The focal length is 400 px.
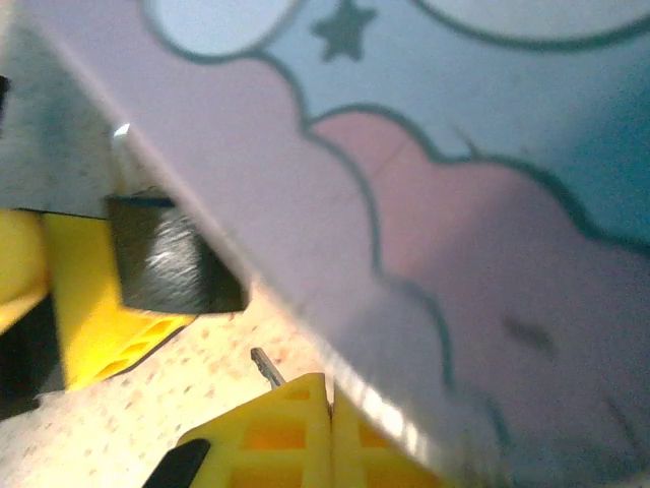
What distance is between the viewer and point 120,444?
14.9 centimetres

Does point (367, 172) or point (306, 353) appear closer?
point (367, 172)

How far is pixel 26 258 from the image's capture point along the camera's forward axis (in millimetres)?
70

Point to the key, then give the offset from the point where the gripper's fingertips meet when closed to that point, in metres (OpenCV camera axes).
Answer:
(266, 367), offset (-0.020, 0.002, 0.030)

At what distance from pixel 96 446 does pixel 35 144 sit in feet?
0.435

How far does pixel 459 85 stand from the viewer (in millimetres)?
30

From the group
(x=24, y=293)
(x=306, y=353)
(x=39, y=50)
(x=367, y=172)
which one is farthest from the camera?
(x=39, y=50)

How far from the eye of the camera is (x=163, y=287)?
0.084 m

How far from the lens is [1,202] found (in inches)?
7.34

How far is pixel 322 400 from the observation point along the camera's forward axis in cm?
7.7

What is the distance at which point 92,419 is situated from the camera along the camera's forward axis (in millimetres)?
156

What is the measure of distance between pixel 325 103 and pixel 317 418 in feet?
0.183

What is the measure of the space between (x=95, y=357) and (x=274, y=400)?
70 millimetres

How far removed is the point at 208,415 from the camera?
0.434ft

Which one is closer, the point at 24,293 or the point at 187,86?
the point at 187,86

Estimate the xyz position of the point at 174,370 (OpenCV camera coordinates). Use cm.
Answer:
(-5.3, 4.3, 13.9)

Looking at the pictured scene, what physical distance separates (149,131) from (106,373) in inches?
4.53

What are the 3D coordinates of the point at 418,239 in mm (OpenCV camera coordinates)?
(7, -1, 30)
